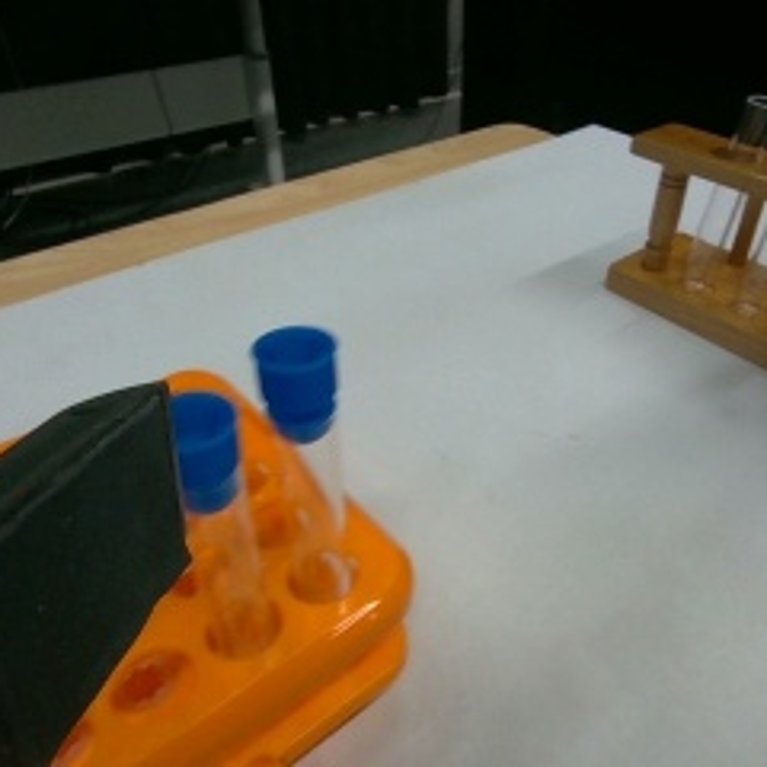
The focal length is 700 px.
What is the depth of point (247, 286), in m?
0.381
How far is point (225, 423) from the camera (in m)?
0.125
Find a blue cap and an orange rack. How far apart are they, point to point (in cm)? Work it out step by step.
Blue cap: pixel (295, 349), depth ≈ 13.6 cm
Orange rack: pixel (193, 707), depth ≈ 14.9 cm
Offset across the image ≈ 8.1 cm
Depth offset = 14.9 - 13.6 = 1.3 cm
Total distance = sqrt(offset across the image^2 + depth offset^2) = sqrt(8.1^2 + 1.3^2) = 8.2 cm
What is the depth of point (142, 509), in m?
0.077
